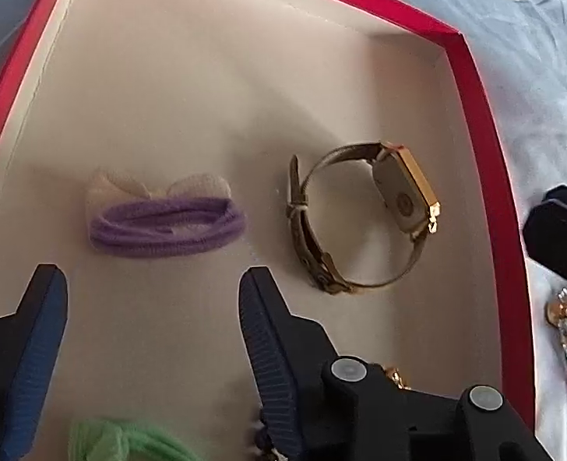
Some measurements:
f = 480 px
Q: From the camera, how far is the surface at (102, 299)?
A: about 13.9 cm
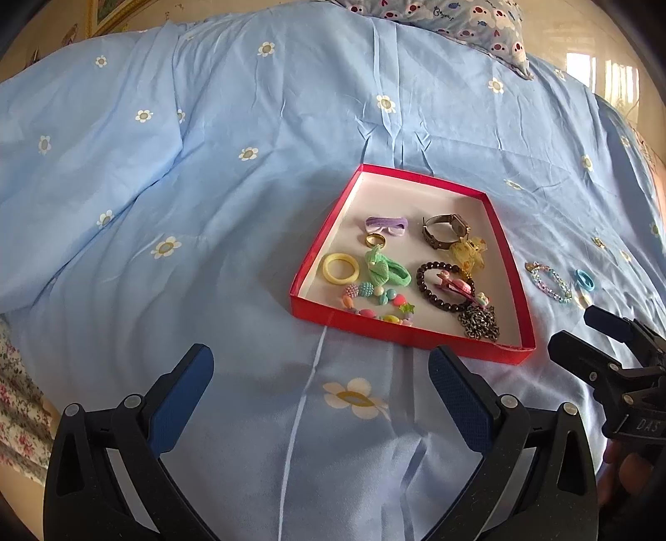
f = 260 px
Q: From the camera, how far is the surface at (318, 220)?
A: about 31.6 cm
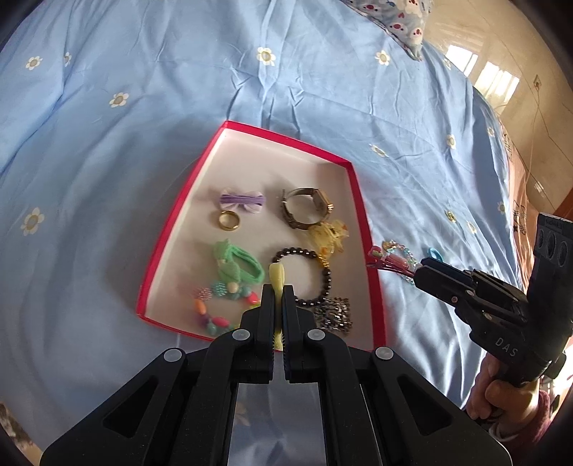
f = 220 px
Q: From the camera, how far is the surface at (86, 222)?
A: about 18.4 cm
